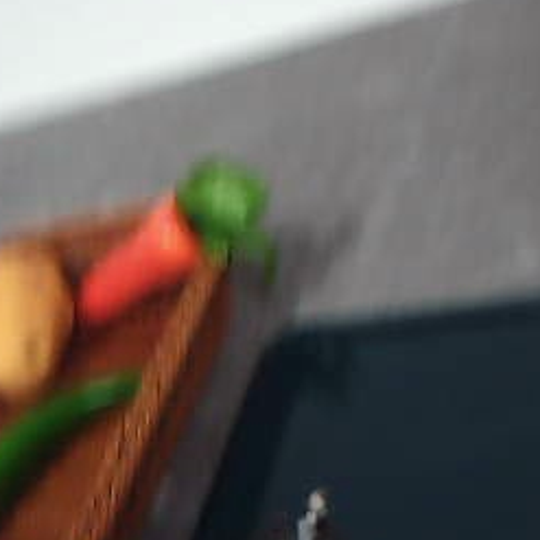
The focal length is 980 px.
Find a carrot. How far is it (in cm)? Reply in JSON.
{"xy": [158, 256], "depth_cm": 53.6}
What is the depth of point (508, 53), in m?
0.653
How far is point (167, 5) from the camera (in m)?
0.826
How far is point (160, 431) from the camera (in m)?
0.492
